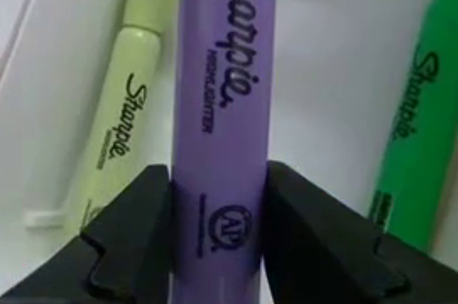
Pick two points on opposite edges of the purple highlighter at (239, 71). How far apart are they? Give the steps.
True size ≈ 1.5 cm
Opposite edges: (178, 68), (273, 73)
Size in the image = √((273 - 178)² + (73 - 68)²) = 95 px
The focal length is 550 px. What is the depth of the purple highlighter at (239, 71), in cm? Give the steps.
Depth = focal length × true size / size in the image = 550 × 1.5 / 95 = 8.7 cm
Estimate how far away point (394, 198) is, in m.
0.15
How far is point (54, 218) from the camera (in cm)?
20.5
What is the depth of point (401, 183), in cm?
15.0
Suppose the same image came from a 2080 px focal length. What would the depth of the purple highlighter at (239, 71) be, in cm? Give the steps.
Depth = focal length × true size / size in the image = 2080 × 1.5 / 95 = 32.8 cm
